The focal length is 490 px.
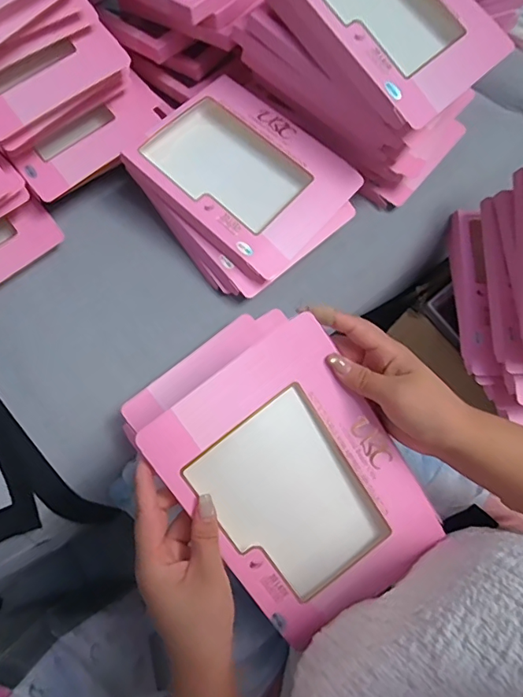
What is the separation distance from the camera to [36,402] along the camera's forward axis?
0.50 m

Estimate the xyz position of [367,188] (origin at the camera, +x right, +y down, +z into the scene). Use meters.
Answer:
(0.124, -0.188, 0.578)

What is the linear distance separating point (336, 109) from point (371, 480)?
0.37 m

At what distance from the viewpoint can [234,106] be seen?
1.792ft

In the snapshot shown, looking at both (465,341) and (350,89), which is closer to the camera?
(350,89)

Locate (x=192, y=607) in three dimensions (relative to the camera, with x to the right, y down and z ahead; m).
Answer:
(-0.046, 0.172, 0.326)

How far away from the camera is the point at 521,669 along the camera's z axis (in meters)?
0.24

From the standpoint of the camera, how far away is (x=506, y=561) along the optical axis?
27.7 cm

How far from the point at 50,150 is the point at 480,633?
1.902 ft

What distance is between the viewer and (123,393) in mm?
511

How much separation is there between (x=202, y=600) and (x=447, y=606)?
0.510ft

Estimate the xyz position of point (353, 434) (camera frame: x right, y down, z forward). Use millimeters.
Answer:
(73, 69, 392)

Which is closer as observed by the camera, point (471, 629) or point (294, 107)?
point (471, 629)

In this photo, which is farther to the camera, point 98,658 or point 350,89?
point 98,658

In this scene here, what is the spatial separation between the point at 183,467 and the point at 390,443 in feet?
0.56

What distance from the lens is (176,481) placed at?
34.6 centimetres

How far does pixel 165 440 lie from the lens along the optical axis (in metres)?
0.34

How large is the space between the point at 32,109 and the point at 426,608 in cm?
54.2

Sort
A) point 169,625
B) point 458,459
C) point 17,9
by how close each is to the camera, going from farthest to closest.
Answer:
point 17,9
point 458,459
point 169,625

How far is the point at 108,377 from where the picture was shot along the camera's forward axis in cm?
51.5

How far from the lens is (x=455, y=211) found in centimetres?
63.0

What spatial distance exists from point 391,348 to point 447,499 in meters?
0.23

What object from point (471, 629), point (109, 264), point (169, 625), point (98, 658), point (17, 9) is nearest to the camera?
point (471, 629)
